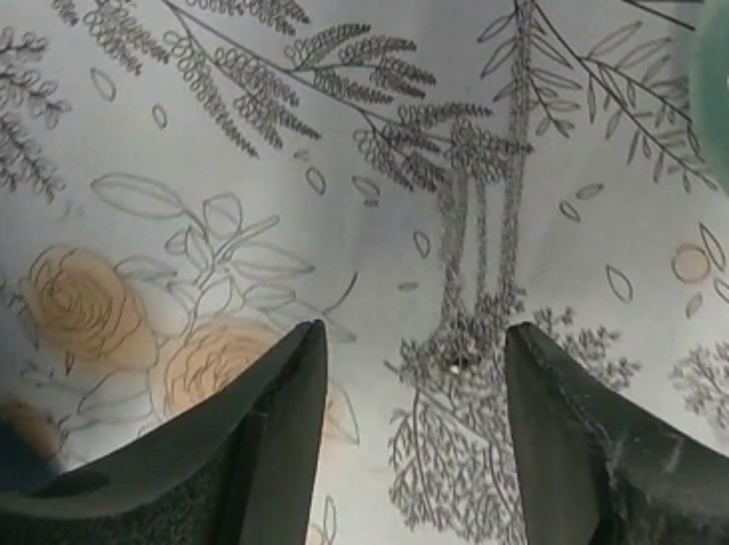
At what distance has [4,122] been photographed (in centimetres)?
16.8

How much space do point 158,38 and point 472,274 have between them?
78 mm

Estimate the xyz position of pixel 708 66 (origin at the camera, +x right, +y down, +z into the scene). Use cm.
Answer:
(6.0, -3.6, 13.1)

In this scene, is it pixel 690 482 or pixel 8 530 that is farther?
pixel 690 482

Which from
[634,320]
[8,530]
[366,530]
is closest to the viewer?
[8,530]

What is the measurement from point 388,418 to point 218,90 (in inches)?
3.05

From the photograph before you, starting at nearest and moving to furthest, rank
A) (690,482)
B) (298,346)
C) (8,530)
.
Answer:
(8,530)
(690,482)
(298,346)

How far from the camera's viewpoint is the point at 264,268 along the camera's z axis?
0.166 meters

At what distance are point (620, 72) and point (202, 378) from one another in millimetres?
110

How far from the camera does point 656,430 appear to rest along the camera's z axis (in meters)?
0.091

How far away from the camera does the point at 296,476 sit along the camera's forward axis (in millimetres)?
115

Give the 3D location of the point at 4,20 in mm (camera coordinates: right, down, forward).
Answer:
(-72, -51, 160)

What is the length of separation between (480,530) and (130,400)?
0.278 feet

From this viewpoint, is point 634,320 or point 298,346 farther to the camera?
point 634,320

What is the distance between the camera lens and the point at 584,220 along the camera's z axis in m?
0.149

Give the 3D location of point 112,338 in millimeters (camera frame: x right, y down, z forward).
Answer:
(-56, 15, 180)

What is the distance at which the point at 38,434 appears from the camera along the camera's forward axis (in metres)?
0.193

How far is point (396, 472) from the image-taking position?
176 millimetres

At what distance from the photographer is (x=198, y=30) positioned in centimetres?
15.3

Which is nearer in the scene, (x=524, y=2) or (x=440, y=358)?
(x=524, y=2)

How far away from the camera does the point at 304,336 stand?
0.138 meters

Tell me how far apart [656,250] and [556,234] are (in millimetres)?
19

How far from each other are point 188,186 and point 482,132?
0.061 meters
